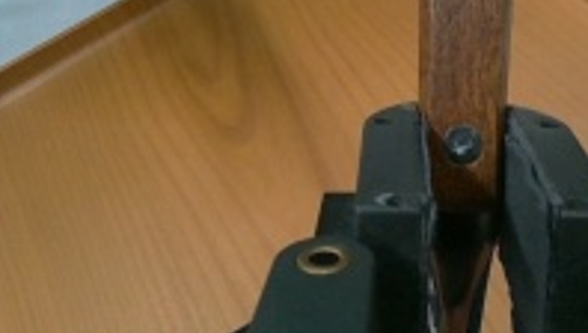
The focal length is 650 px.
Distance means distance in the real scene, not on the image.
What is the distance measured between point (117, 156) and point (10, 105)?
7.9cm

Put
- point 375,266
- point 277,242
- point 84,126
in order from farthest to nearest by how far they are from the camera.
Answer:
point 84,126
point 277,242
point 375,266

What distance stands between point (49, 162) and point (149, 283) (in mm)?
87

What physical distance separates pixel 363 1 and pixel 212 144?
8.8 centimetres

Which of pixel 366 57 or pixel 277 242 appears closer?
pixel 277 242

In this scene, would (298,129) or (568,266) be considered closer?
(568,266)

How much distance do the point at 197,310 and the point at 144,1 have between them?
0.17m

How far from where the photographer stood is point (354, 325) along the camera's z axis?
2.32 inches

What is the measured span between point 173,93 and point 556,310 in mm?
234

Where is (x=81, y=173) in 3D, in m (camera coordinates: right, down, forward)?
(-0.084, 0.002, 0.278)

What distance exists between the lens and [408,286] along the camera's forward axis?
0.236ft

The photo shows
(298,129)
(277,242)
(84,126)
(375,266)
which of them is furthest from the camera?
(84,126)

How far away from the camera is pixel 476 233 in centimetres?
8.7

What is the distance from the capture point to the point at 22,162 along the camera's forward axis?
0.971 ft

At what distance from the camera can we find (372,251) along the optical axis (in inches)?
2.77

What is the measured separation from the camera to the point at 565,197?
69 millimetres

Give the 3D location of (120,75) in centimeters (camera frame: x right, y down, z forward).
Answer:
(-7.7, -4.2, 30.4)

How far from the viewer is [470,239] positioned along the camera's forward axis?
0.09 m

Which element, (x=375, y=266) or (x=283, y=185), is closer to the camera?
(x=375, y=266)

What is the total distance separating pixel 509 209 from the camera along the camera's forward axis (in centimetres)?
8.4

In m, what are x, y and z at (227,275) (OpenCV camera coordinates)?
(-0.021, 0.035, 0.224)

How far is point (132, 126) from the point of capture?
0.928ft

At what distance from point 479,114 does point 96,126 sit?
23.5 cm
